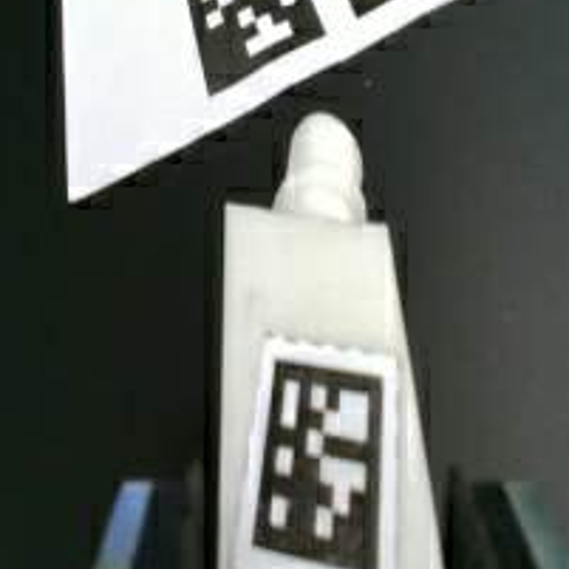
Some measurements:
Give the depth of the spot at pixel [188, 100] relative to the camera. 17.0 cm
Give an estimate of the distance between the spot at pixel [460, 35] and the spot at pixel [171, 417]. 12.9 cm
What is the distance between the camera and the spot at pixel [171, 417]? 12.3 cm
